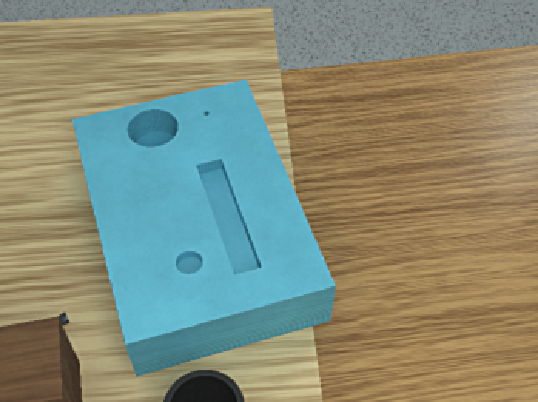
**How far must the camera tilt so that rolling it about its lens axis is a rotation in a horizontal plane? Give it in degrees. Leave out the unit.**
37

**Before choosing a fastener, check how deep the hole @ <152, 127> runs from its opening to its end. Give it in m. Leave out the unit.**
0.027

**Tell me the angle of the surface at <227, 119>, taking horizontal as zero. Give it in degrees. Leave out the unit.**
0

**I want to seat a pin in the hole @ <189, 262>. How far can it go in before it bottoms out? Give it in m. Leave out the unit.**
0.008

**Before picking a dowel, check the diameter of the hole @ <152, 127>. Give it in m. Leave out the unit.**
0.041

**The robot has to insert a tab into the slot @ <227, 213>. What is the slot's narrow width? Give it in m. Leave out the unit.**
0.020

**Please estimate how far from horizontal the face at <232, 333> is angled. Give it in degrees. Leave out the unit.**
90

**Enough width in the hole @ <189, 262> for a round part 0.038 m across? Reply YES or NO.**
NO.

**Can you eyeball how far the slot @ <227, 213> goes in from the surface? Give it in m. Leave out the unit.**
0.012

